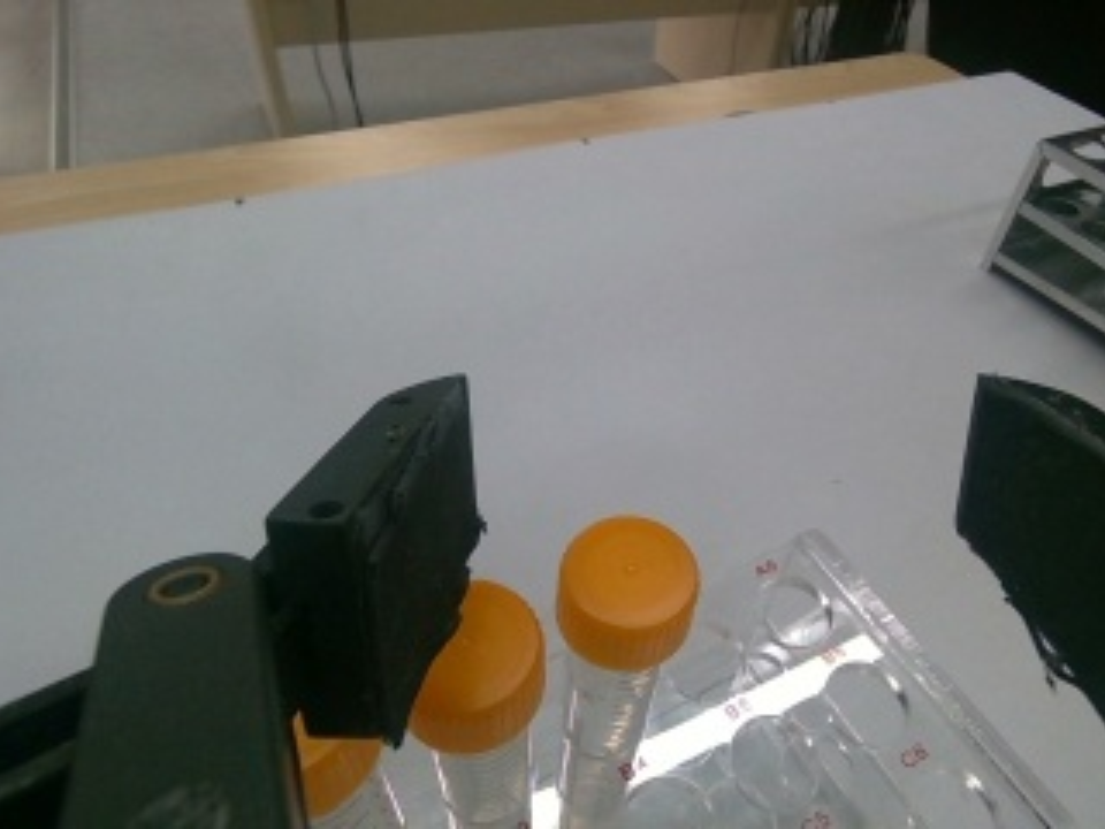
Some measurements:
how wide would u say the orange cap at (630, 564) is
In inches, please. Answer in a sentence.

The estimated width of the orange cap at (630, 564) is 0.8 inches.

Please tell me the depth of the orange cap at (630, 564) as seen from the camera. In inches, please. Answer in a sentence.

In camera coordinates, the orange cap at (630, 564) has a depth of 4.4 inches.

